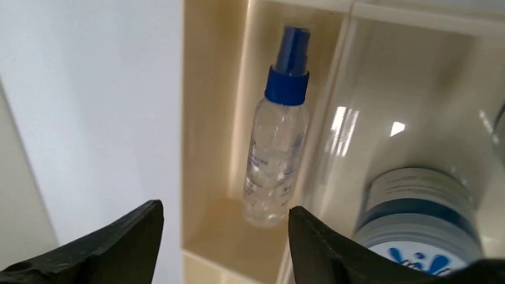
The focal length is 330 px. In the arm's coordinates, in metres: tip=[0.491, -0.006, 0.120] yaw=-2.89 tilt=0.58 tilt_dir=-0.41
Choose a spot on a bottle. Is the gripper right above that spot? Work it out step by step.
Bottle: pixel (281, 117)
Where the gripper would land: (296, 132)
Gap right in the picture ≈ 0.004 m
Gap up in the picture ≈ 0.027 m
Picture right, in the arm's axes = (cos(yaw), sin(yaw)) = (cos(-2.89), sin(-2.89)) = (-0.969, -0.249)
Picture up, in the arm's axes = (-sin(yaw), cos(yaw)) = (0.249, -0.969)
Move = gap right · picture right + gap up · picture up = 0.004 · (-0.969, -0.249) + 0.027 · (0.249, -0.969) = (0.003, -0.027) m
Goal = tip + move = (0.491, -0.006) + (0.003, -0.027) = (0.494, -0.033) m
Distance to move = √(0.003² + (-0.027)²) = 0.027 m
Lined up (within 0.02 m)? 0.027 ≥ 0.02, so no
